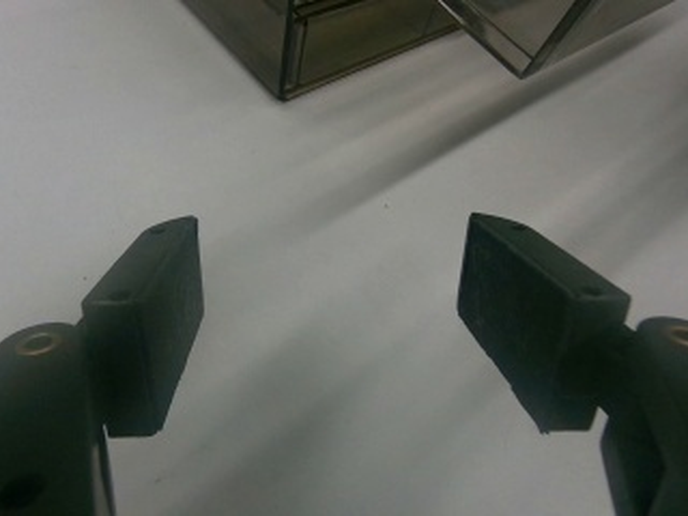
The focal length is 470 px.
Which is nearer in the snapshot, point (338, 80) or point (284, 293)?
point (284, 293)

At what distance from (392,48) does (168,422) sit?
17.4 centimetres

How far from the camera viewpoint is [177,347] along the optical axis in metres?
0.087

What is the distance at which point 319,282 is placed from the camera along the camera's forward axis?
0.474ft

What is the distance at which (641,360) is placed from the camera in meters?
0.067

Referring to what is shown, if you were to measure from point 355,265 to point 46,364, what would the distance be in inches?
3.96

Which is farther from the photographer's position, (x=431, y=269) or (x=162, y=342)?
(x=431, y=269)

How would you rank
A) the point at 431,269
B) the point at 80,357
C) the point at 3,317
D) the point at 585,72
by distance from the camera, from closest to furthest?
1. the point at 80,357
2. the point at 3,317
3. the point at 431,269
4. the point at 585,72

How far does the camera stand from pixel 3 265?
0.403 ft

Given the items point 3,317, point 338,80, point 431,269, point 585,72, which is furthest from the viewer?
point 585,72

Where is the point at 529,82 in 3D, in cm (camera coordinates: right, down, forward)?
(8.6, -8.2, 22.6)

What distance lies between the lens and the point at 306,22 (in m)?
0.157

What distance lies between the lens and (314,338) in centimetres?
13.5

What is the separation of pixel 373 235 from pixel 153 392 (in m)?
0.099

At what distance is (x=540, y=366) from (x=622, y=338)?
13 millimetres

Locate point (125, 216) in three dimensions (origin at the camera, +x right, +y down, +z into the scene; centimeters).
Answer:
(-6.9, -1.3, 14.1)

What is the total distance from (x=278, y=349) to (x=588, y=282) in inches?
3.19

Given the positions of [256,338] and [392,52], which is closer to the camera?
[256,338]

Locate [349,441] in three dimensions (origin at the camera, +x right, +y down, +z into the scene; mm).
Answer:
(1, 48, 122)

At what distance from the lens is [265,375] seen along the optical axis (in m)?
0.126

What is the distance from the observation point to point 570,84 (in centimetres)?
23.2

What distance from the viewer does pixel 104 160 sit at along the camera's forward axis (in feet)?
0.490

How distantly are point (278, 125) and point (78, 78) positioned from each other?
0.078 meters
